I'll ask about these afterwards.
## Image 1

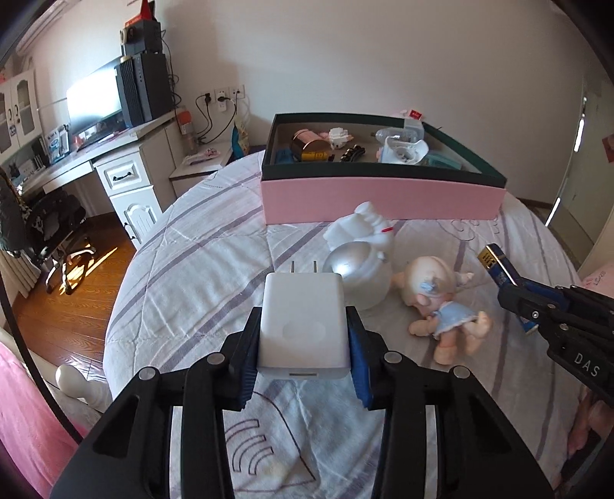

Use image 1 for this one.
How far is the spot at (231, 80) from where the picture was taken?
1002 mm or so.

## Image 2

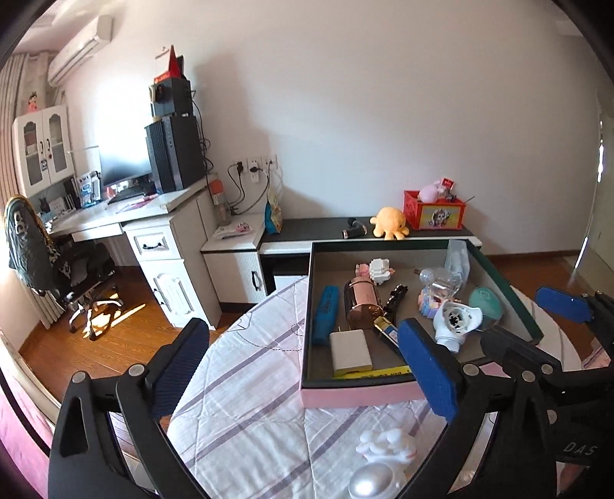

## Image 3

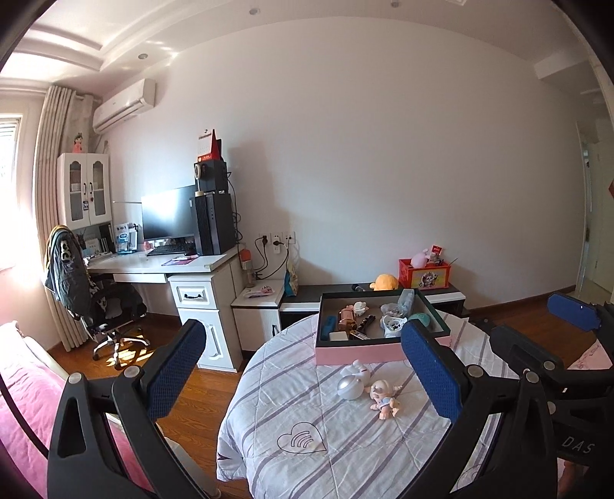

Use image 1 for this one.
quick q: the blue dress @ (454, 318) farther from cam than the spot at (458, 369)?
Yes

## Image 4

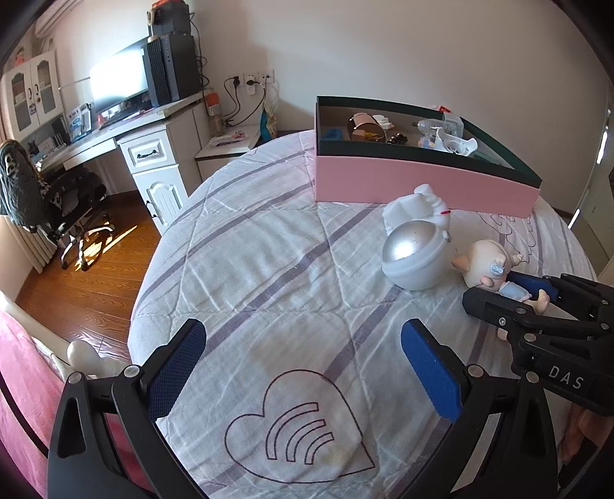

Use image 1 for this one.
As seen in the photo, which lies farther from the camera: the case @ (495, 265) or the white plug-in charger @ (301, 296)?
The case, I'd say.

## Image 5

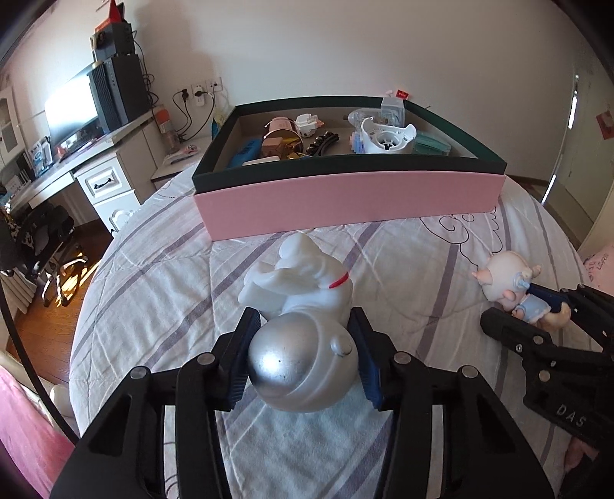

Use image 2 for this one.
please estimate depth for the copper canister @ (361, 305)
Depth: 260 mm.

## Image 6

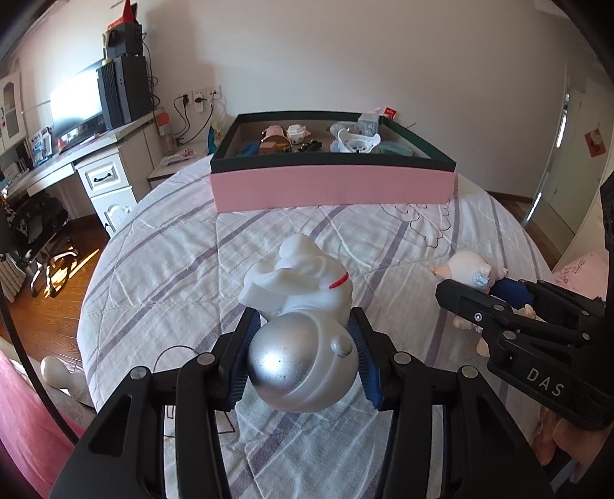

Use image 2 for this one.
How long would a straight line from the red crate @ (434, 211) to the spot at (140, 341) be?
About 1822 mm.

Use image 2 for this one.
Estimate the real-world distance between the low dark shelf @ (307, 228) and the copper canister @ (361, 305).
That's roughly 1021 mm.

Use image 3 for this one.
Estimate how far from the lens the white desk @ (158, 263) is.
About 1316 mm.

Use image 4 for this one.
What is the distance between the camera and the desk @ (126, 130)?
The camera is 715 mm from the desk @ (126, 130).

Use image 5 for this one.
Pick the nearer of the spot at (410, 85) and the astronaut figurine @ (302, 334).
That would be the astronaut figurine @ (302, 334).

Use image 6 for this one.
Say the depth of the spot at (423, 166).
The depth is 225 mm.

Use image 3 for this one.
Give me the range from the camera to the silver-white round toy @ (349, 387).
The camera is 322 mm from the silver-white round toy @ (349, 387).

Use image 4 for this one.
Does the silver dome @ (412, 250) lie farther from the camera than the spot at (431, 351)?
Yes

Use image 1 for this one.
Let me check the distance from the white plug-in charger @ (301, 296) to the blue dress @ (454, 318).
It comes to 93 mm.

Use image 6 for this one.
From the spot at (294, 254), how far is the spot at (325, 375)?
I'd say 45 mm.

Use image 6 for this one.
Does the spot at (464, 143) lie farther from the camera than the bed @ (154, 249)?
Yes

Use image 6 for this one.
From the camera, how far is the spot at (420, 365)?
About 68 mm.

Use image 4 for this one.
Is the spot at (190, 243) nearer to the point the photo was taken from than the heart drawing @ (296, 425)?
No

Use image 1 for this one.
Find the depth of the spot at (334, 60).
About 964 mm from the camera.

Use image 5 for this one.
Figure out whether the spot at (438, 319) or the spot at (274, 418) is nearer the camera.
The nearer one is the spot at (274, 418).

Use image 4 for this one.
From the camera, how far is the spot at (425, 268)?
The spot at (425, 268) sits about 115 mm away.

